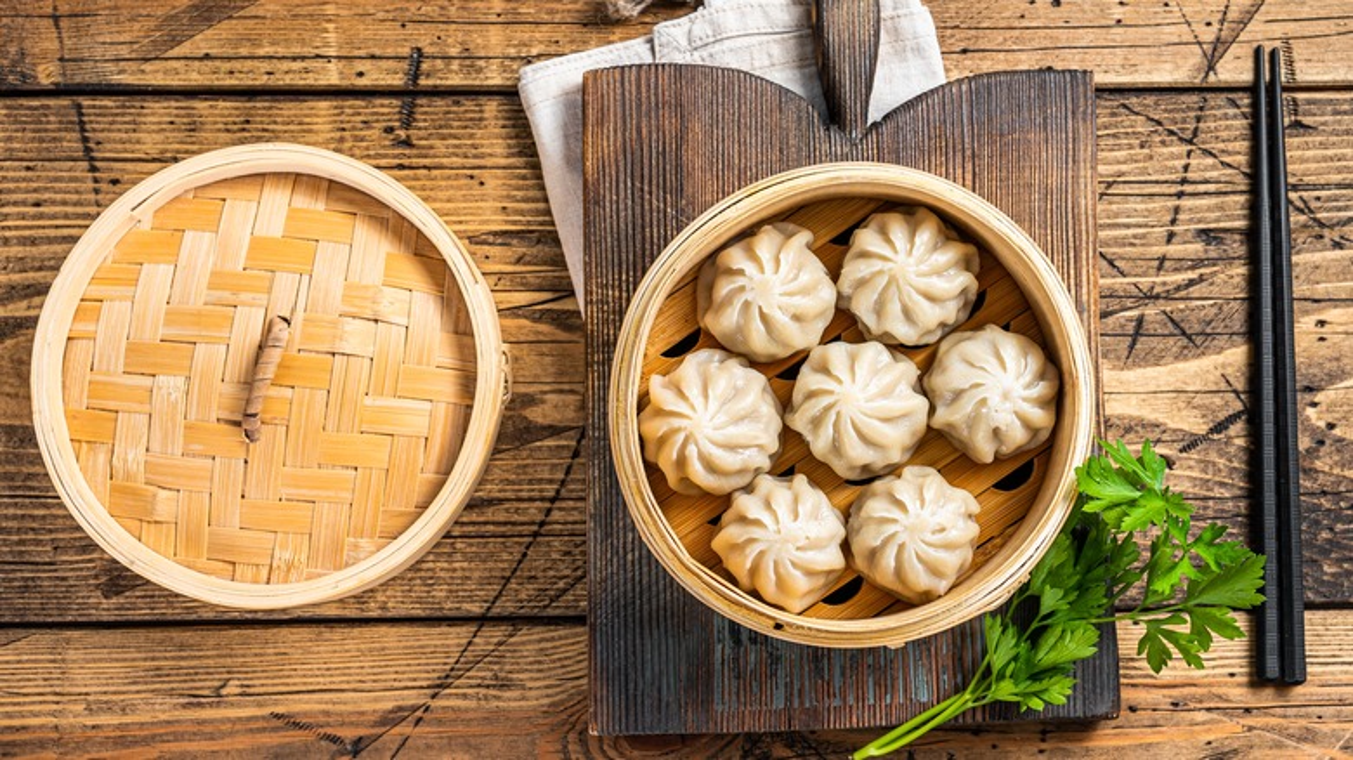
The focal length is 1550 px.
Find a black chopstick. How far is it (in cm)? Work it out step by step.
Pixel: (1265, 384)
Opposite edges: (1260, 45), (1270, 675)
Apparent size = √((1270 − 1260)² + (675 − 45)²) = 630 px
Physical size ≈ 26.4 cm
Distance = focal length × physical size ÷ apparent size = 1550 × 26.4 ÷ 630 = 65.0 cm
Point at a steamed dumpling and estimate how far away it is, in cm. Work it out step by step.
Pixel: (859, 408)
Opposite edges: (807, 360), (909, 455)
Apparent size = √((909 − 807)² + (455 − 360)²) = 139 px
Physical size ≈ 5.1 cm
Distance = focal length × physical size ÷ apparent size = 1550 × 5.1 ÷ 139 = 56.9 cm
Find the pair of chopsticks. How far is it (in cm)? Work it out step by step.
Pixel: (1275, 384)
Opposite edges: (1270, 51), (1286, 681)
Apparent size = √((1286 − 1270)² + (681 − 51)²) = 630 px
Physical size ≈ 26.4 cm
Distance = focal length × physical size ÷ apparent size = 1550 × 26.4 ÷ 630 = 65.0 cm
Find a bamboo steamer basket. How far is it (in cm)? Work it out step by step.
Pixel: (996, 486)
Opposite edges: (639, 285), (1065, 517)
Apparent size = √((1065 − 639)² + (517 − 285)²) = 485 px
Physical size ≈ 17.5 cm
Distance = focal length × physical size ÷ apparent size = 1550 × 17.5 ÷ 485 = 55.9 cm
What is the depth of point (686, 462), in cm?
56.6
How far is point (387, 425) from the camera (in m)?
0.59
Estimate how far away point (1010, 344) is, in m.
0.57
